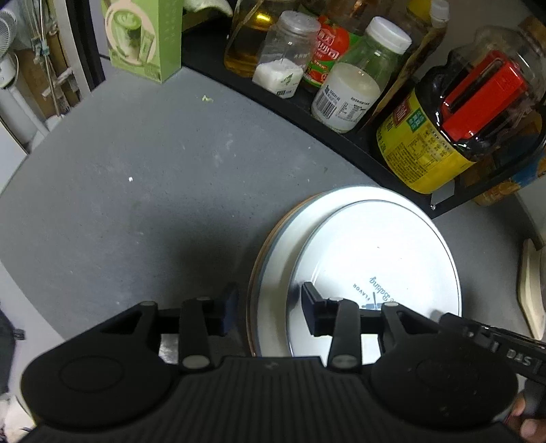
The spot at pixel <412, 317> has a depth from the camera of eighty-two millimetres.
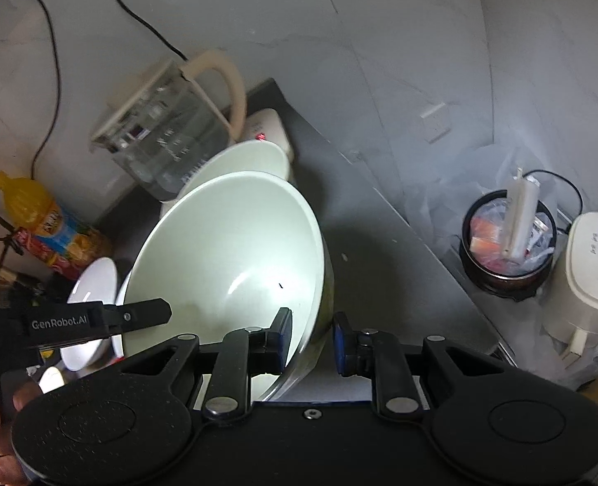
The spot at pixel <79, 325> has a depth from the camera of one hundred twenty-one millimetres.
